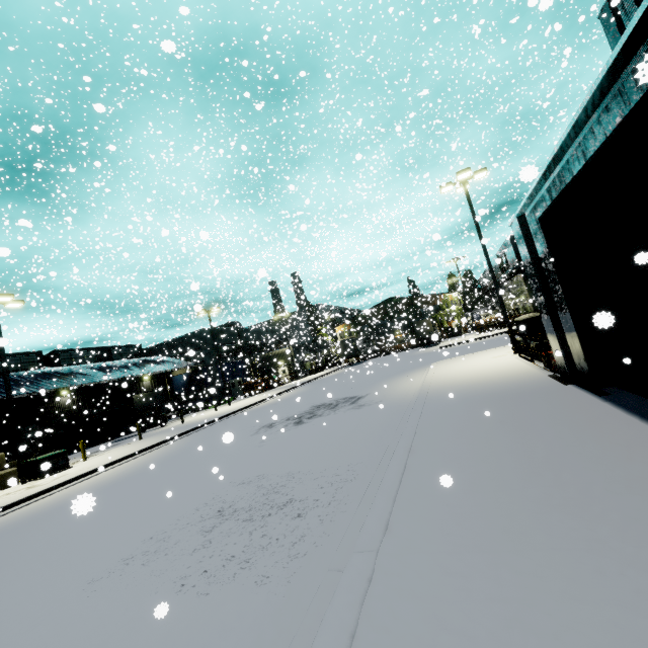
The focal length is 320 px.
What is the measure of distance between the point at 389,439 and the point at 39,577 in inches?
310

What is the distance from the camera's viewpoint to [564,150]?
18.9 ft

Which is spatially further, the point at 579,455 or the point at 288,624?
the point at 579,455

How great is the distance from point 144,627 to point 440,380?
43.2ft

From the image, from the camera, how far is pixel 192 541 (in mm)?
5996

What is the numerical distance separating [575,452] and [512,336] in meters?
12.0

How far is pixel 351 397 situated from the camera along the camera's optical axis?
18.4m

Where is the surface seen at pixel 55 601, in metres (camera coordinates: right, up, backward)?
(-4.28, -4.43, -5.16)

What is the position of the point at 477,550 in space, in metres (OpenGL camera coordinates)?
(1.64, -2.42, -3.46)

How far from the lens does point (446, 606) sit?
2.86 metres

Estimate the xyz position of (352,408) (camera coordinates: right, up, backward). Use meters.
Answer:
(1.33, -3.90, -14.96)

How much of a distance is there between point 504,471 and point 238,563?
427cm

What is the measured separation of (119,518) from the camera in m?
8.30

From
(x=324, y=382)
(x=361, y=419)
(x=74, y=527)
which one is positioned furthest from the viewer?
(x=324, y=382)

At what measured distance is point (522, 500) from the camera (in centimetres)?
410

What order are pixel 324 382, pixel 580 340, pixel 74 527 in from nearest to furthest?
pixel 580 340, pixel 74 527, pixel 324 382

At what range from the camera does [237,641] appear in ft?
11.2

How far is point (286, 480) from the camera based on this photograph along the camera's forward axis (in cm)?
789

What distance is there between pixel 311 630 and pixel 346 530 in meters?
1.71

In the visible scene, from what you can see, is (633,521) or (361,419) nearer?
(633,521)

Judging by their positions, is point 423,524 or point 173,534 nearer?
point 423,524

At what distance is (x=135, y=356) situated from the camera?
44.8m

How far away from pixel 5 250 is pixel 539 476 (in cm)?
833
